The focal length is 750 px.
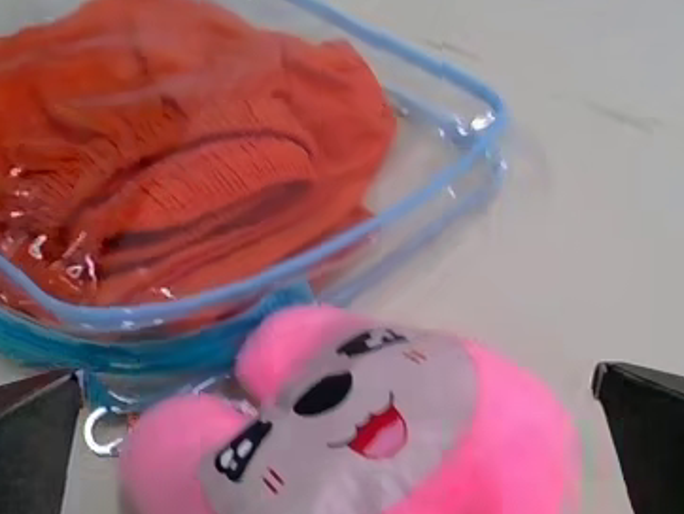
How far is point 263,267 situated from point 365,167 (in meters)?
0.057

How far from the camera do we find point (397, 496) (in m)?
0.137

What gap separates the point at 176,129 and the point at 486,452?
180mm

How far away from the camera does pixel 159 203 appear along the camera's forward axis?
0.788 ft

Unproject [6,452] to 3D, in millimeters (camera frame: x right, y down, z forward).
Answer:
(-35, 20, 74)

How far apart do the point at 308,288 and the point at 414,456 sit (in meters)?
0.100

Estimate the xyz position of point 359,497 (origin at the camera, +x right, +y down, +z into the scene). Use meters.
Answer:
(0.003, 0.045, 0.136)

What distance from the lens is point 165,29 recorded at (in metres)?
0.333

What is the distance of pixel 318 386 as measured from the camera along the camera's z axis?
16.0cm

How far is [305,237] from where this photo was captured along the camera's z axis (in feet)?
0.788

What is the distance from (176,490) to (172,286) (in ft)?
0.259

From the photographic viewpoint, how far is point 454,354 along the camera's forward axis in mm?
163

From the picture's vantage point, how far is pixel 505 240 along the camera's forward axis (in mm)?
261

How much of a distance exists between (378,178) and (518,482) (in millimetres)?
163

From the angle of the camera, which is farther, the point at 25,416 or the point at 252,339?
the point at 252,339

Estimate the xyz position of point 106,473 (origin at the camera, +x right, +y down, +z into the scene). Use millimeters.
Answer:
(-66, 60, 199)

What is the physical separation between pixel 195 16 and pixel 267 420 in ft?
0.783

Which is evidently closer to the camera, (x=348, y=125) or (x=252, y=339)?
(x=252, y=339)

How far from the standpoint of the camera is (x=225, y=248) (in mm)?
233

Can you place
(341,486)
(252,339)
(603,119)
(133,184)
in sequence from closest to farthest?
(341,486)
(252,339)
(133,184)
(603,119)

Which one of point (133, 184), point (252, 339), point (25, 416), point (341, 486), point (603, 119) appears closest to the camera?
point (25, 416)

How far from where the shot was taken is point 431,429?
14.5cm
